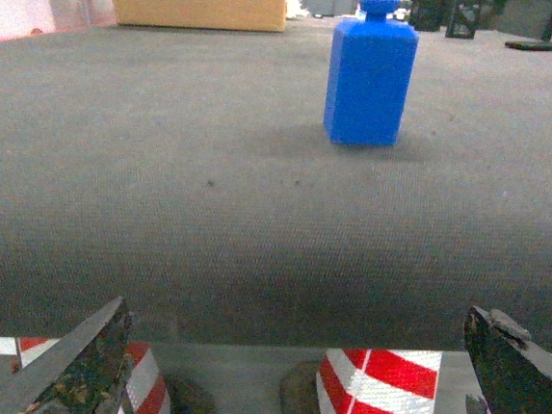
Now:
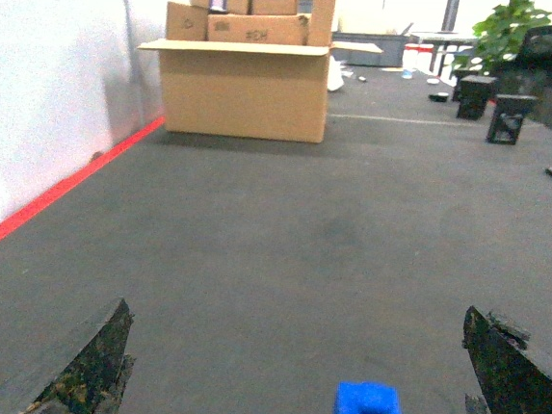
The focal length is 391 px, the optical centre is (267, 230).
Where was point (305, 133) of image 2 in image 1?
[267, 21]
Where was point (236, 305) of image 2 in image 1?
[205, 80]
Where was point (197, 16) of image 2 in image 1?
out of view
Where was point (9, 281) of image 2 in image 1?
out of view
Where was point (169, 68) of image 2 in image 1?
out of view
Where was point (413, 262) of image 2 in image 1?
hidden
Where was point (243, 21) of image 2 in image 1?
out of view
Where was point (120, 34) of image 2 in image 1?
out of view
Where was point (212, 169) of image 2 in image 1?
[169, 38]
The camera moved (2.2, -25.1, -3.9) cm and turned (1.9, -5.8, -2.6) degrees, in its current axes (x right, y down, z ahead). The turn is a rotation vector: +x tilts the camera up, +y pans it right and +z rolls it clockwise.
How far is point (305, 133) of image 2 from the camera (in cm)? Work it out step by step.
Match in image 1: (267, 21)
Lens distortion: small
Without the rotation = (267, 21) rotated by (-1.9, 5.8, 2.6) degrees = (315, 37)
Disparity in y = 37 − 133 = -96 px
Pixels from centre = 37 − 230 = -193 px
Depth = (focal length × move down − pixels from centre × move ahead) ÷ disparity = (391 × (-25.1) − (-193) × (-3.9)) ÷ (-96) = (-9814.1 − 752.7) ÷ (-96) = -10566.8 ÷ (-96) = 110.1 cm
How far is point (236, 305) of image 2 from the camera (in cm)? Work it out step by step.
Match in image 1: (205, 80)
Lens distortion: small
Without the rotation = (205, 80) rotated by (-1.9, 5.8, 2.6) degrees = (252, 94)
Disparity in y = 94 − 305 = -211 px
Pixels from centre = 94 − 230 = -136 px
Depth = (focal length × move down − pixels from centre × move ahead) ÷ disparity = (391 × (-25.1) − (-136) × (-3.9)) ÷ (-211) = (-9814.1 − 530.4) ÷ (-211) = -10344.5 ÷ (-211) = 49.0 cm
